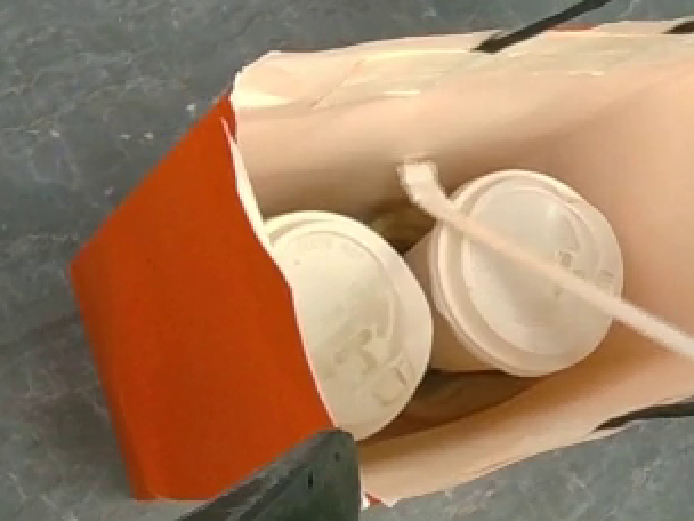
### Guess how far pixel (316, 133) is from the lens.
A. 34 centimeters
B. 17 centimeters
A

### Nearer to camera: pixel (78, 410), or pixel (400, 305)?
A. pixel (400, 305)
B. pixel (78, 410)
A

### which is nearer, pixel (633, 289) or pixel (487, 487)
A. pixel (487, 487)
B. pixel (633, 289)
B

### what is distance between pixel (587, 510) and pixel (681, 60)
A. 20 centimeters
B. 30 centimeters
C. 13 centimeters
B

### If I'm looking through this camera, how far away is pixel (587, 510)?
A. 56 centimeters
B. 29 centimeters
A

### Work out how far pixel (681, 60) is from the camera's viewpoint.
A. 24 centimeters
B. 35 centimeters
B

